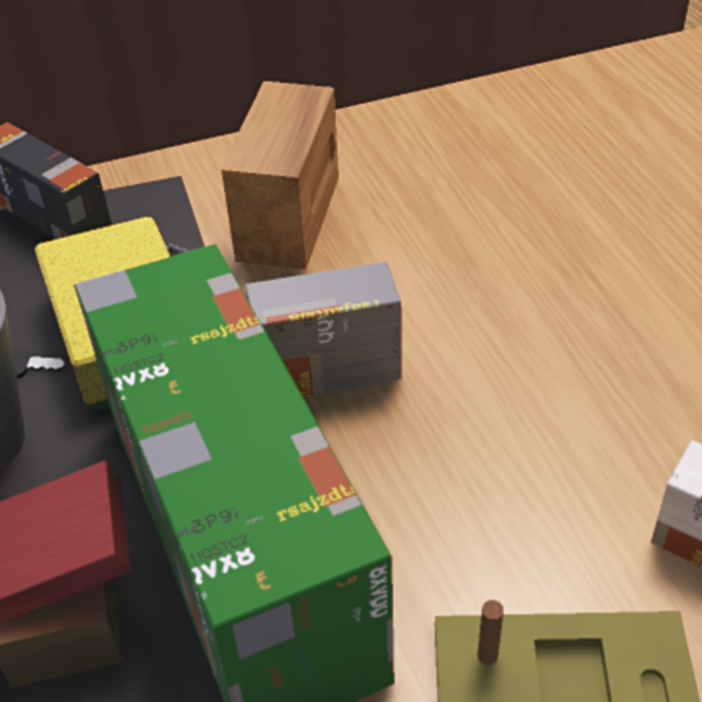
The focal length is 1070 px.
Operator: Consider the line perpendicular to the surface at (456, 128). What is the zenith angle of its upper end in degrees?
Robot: 0
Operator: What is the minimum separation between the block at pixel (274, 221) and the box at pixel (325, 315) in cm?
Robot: 7.3
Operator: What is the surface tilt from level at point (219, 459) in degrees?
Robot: 0
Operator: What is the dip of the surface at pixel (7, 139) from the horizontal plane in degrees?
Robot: 0
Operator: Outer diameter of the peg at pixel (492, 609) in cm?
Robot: 0.9
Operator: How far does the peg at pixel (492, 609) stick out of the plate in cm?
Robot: 3.9
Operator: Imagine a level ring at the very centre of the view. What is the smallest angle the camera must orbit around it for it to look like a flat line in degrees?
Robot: 45
